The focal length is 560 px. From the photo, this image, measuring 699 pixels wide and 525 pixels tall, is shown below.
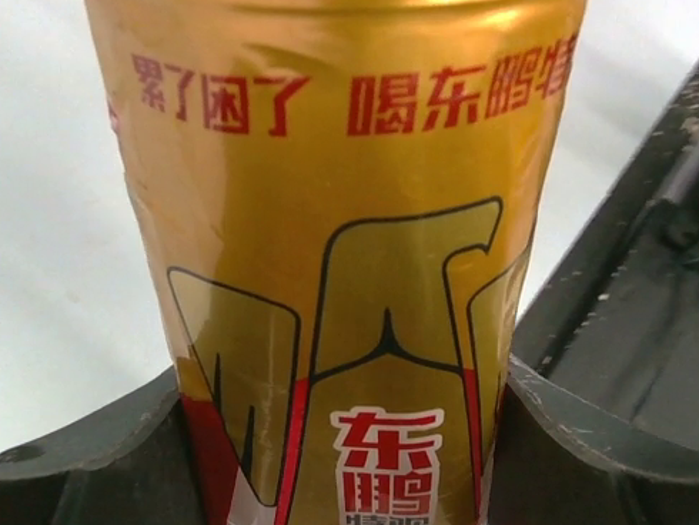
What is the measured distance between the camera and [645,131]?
1.441 feet

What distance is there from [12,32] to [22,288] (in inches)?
7.97

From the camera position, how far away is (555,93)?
2.81 inches

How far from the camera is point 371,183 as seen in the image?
67 mm

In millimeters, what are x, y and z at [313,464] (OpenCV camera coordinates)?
(-6, 34, 91)

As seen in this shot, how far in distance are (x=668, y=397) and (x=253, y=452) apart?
359mm

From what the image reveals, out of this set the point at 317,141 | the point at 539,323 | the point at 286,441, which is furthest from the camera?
the point at 539,323

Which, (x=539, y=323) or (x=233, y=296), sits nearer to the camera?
(x=233, y=296)

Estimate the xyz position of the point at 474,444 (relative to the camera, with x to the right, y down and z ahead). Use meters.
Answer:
(0.022, 0.032, 0.096)

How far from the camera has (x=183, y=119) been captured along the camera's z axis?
6.6 cm

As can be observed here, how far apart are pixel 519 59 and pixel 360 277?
0.032 meters

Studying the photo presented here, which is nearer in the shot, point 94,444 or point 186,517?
point 94,444

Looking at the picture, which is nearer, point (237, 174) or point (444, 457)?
point (237, 174)

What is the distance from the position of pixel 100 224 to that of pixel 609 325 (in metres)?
0.354

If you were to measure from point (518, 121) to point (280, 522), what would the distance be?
0.263 feet

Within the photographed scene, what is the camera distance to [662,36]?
47.1 cm

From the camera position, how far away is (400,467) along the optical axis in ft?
0.303

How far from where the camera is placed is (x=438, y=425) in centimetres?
8.9

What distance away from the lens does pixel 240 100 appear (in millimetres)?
63

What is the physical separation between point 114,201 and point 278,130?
35.6cm

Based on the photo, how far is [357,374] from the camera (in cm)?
8.2

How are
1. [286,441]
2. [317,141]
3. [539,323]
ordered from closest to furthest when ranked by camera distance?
1. [317,141]
2. [286,441]
3. [539,323]

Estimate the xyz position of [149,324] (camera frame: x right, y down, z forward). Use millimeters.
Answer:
(-129, 40, 359)
